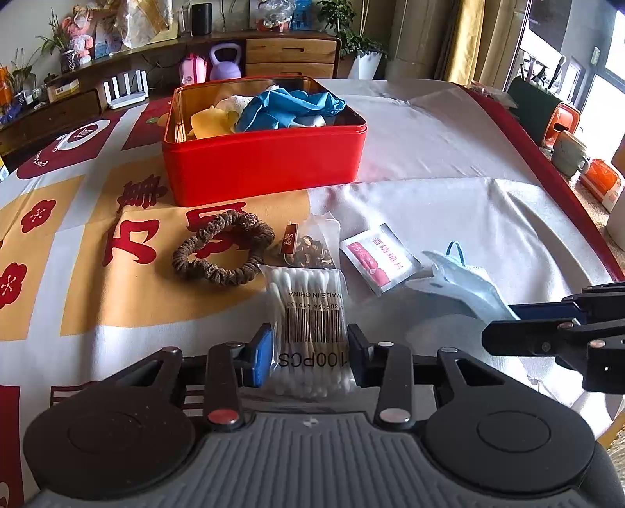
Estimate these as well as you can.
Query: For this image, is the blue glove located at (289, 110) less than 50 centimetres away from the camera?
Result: Yes
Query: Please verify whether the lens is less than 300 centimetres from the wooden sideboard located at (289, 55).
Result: Yes
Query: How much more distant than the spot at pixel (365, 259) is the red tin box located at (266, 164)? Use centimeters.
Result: 3.0 centimetres
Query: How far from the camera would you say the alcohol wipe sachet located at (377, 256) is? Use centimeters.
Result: 20.2 centimetres
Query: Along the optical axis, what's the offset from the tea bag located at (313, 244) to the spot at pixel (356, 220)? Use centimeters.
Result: 6.0 centimetres
